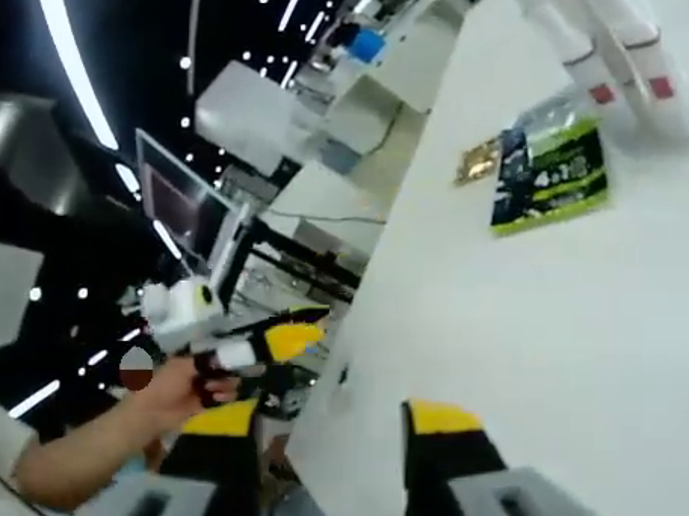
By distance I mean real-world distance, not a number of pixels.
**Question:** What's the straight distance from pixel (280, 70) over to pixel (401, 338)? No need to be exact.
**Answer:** Approximately 5.6 metres.

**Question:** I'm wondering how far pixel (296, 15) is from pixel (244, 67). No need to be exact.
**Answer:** Approximately 1.5 metres.

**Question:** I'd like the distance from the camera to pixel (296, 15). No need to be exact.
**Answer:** Approximately 4.3 metres.

